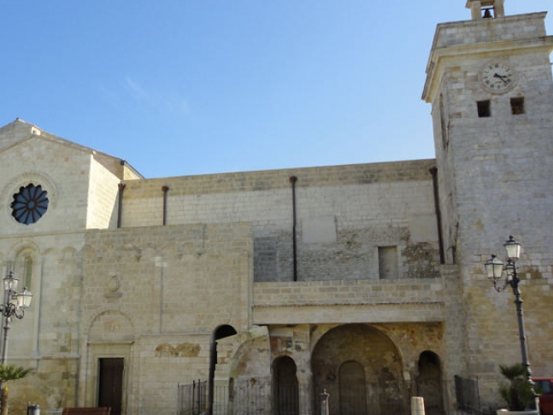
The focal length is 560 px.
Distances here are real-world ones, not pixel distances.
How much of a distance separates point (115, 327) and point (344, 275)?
351 inches

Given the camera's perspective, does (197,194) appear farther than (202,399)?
Yes

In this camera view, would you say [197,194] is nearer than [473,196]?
No

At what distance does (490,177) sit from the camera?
1909 cm

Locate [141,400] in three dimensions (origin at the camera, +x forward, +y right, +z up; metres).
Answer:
(19.21, -4.71, -6.76)

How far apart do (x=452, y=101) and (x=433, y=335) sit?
26.6 ft

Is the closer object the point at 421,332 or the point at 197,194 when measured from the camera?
the point at 421,332

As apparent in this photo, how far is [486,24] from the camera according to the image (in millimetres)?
20329

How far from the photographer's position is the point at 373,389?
2071 centimetres

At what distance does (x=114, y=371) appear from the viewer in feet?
66.0

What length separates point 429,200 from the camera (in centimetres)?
2245

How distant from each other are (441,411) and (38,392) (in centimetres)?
1444

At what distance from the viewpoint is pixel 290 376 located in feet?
68.2

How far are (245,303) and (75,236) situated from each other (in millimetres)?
7207

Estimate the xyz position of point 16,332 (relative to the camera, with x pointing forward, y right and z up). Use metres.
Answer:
(20.65, -9.82, -4.73)

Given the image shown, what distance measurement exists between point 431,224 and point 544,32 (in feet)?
25.1

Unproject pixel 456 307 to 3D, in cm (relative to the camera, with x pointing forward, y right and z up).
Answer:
(1875, 592, -332)

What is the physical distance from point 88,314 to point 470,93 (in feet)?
51.8

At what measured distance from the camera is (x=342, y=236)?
22.6m

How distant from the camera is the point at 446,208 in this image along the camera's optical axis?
21.1 metres

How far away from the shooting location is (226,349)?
18696 millimetres
